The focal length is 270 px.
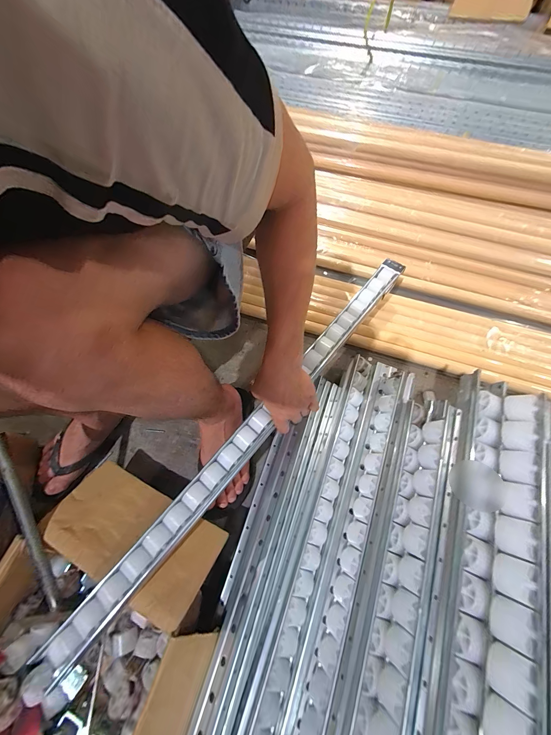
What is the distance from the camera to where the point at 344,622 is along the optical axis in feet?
1.16

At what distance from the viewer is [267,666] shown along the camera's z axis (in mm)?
382

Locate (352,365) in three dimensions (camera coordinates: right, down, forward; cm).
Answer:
(16.4, -0.4, 56.6)

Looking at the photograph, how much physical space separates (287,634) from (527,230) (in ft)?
3.07

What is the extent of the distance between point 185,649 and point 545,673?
14.67 inches

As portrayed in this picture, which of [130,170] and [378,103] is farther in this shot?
[378,103]

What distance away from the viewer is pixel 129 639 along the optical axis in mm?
419

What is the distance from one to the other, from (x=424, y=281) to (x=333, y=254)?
0.792 feet

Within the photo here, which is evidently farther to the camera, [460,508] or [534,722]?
[460,508]

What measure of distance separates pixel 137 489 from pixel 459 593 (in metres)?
0.48

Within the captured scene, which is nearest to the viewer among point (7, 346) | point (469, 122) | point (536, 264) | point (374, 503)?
point (7, 346)

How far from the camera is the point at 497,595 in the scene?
25.8 cm

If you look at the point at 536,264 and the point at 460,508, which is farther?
the point at 536,264

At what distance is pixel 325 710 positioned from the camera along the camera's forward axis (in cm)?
32.6

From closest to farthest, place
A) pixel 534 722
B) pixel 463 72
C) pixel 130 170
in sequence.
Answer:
1. pixel 130 170
2. pixel 534 722
3. pixel 463 72

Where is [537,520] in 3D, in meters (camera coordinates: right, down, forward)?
(0.264, 0.154, 0.266)

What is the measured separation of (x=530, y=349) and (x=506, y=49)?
1190 mm

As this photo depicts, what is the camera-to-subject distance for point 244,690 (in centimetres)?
38.4

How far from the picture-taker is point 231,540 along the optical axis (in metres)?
0.49

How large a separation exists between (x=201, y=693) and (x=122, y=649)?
135mm

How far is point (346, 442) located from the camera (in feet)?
1.65

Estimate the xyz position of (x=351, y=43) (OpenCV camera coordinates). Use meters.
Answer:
(0.306, -1.290, 1.064)

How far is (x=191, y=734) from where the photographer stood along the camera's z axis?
0.35 meters
